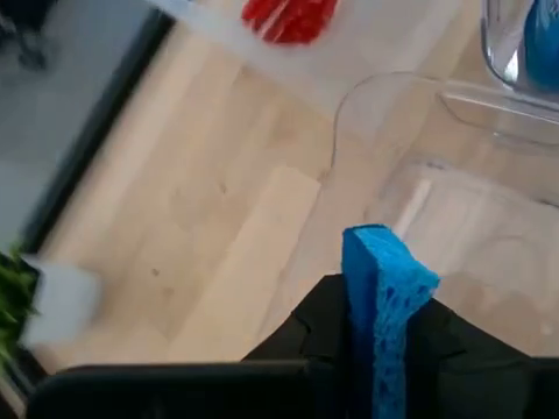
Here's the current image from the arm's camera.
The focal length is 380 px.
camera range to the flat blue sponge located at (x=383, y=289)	7.0 centimeters
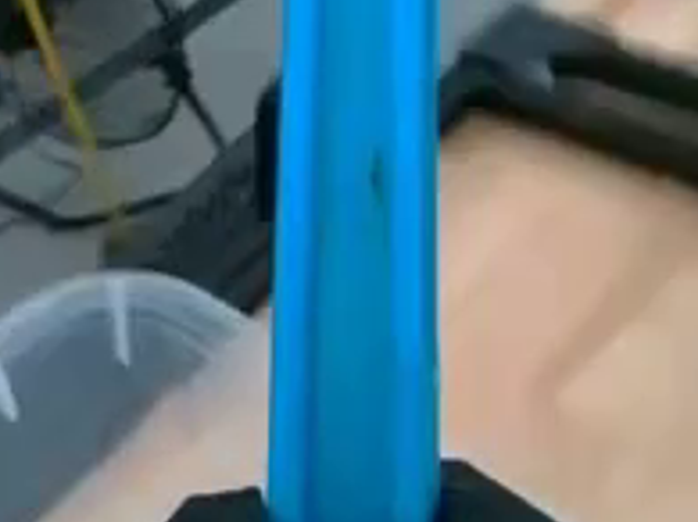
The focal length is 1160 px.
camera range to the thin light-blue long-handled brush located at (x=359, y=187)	10.4 centimeters
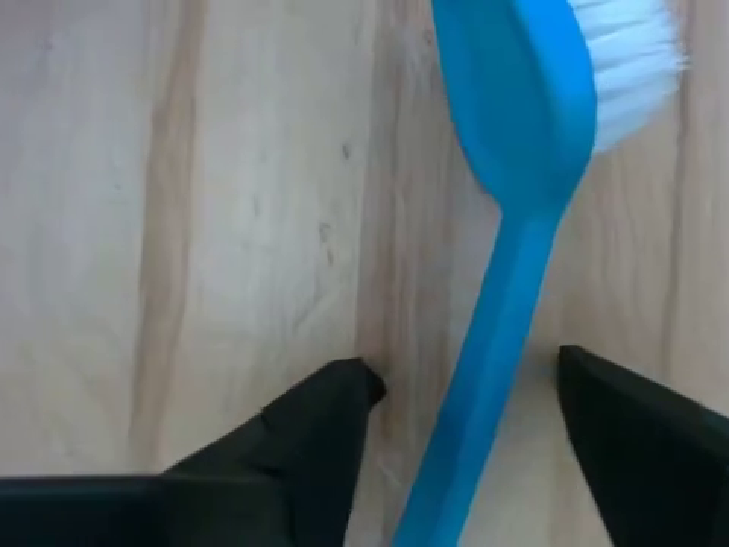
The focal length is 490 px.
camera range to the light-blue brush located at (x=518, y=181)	8.4 centimeters
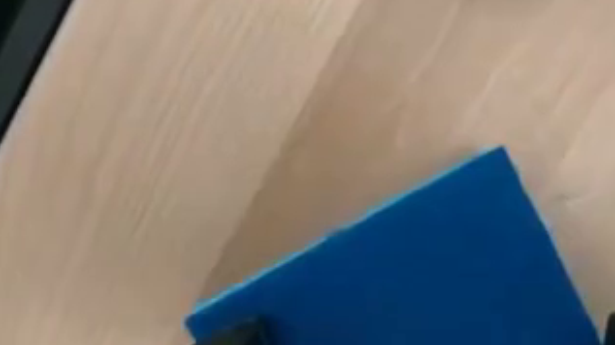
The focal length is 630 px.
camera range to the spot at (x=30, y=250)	9.6 centimeters
